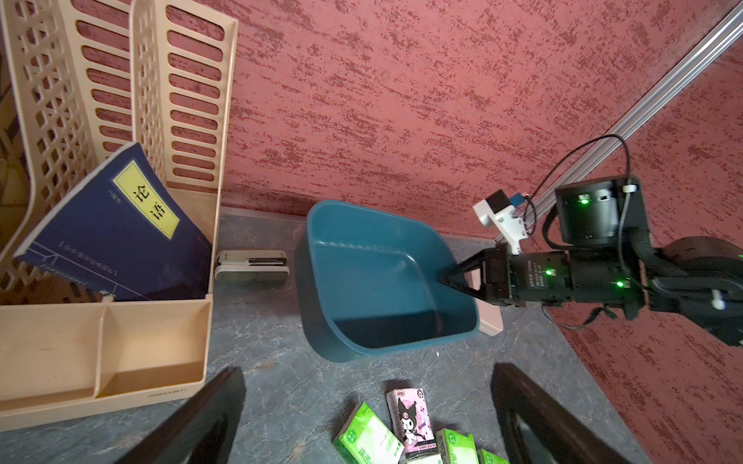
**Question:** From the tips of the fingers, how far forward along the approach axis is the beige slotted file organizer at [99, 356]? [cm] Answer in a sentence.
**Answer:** In the gripper's forward direction, the gap from the tips to the beige slotted file organizer at [99, 356] measures 9.4 centimeters.

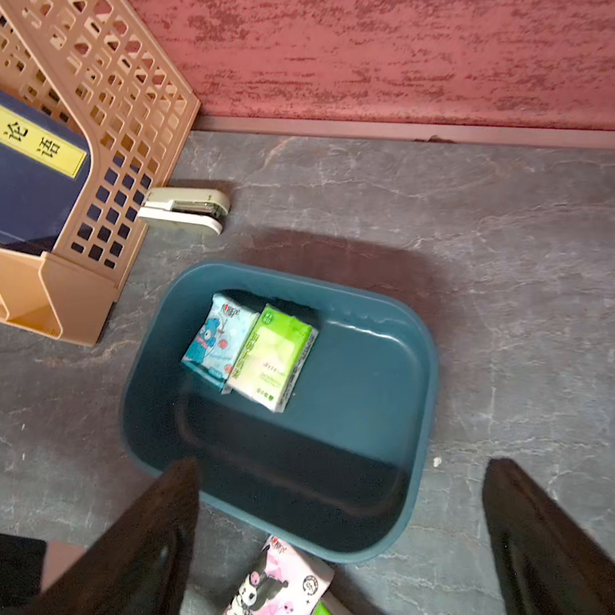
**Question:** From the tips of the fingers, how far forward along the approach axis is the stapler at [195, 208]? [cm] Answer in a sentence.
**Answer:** In the gripper's forward direction, the gap from the tips to the stapler at [195, 208] measures 34.5 centimeters.

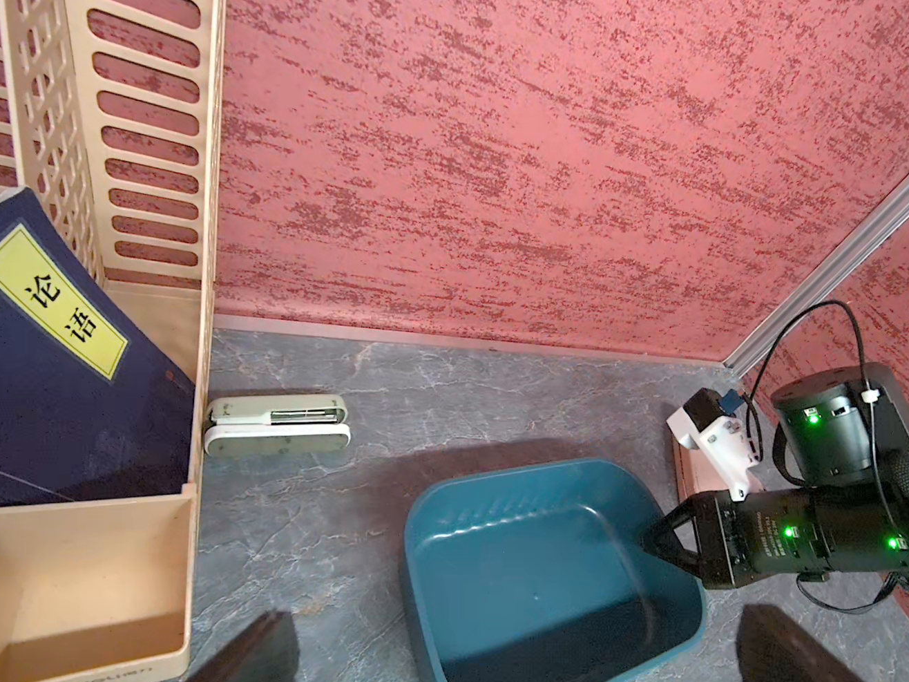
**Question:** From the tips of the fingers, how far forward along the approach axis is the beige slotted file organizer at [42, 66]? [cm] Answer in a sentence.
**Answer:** In the gripper's forward direction, the gap from the tips to the beige slotted file organizer at [42, 66] measures 23.7 centimeters.

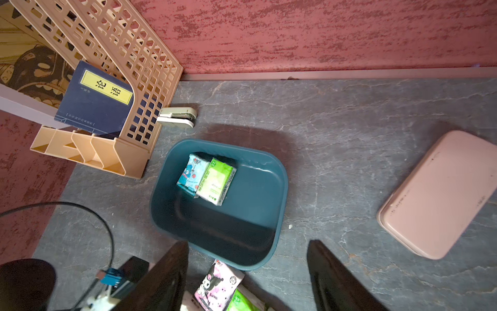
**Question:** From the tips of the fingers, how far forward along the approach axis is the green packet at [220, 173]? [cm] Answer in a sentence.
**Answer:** In the gripper's forward direction, the gap from the tips to the green packet at [220, 173] measures 22.1 centimeters.

